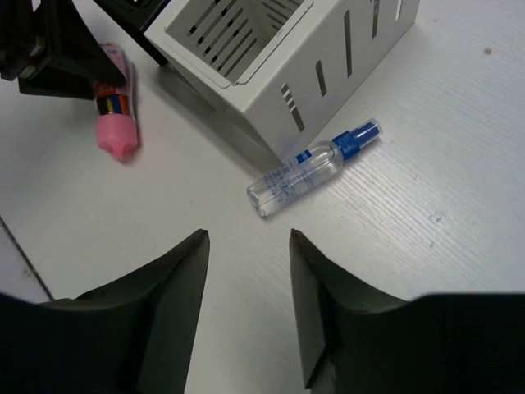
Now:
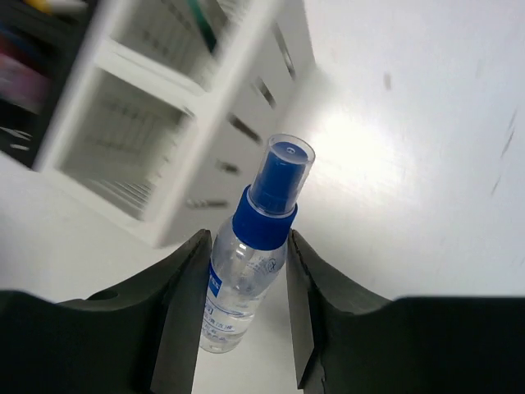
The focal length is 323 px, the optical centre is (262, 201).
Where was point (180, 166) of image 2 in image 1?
[288, 36]
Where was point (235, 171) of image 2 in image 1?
[323, 87]
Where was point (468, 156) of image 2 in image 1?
out of view
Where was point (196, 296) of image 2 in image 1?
on the gripper
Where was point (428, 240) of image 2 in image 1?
[502, 213]
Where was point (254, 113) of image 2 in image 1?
[360, 29]
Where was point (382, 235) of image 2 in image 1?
[451, 200]
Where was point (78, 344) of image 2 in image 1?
on the gripper
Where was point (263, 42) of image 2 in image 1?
out of view
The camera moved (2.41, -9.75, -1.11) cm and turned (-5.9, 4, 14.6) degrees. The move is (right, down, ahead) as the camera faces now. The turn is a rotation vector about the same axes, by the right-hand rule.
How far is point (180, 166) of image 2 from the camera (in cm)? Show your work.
In image 1: (288, 36)
Lens distortion: small
Corrected for the turn = (288, 36) rotated by (5.9, -4, -14.6) degrees = (217, -7)
Shift in y = -7 − 166 = -173 px
Pixels from centre = -7 − 201 = -208 px
Depth = (focal length × move down − pixels from centre × move ahead) ÷ shift = (323 × (-9.75) − (-208) × (-1.11)) ÷ (-173) = (-3149.25 − 230.88) ÷ (-173) = -3380.13 ÷ (-173) = 19.5 cm
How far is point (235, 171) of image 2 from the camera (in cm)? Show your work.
In image 1: (323, 87)
Lens distortion: small
Corrected for the turn = (323, 87) rotated by (5.9, -4, -14.6) degrees = (266, 40)
Shift in y = 40 − 171 = -131 px
Pixels from centre = 40 − 201 = -161 px
Depth = (focal length × move down − pixels from centre × move ahead) ÷ shift = (323 × (-9.75) − (-161) × (-1.11)) ÷ (-131) = (-3149.25 − 178.71) ÷ (-131) = -3327.96 ÷ (-131) = 25.4 cm
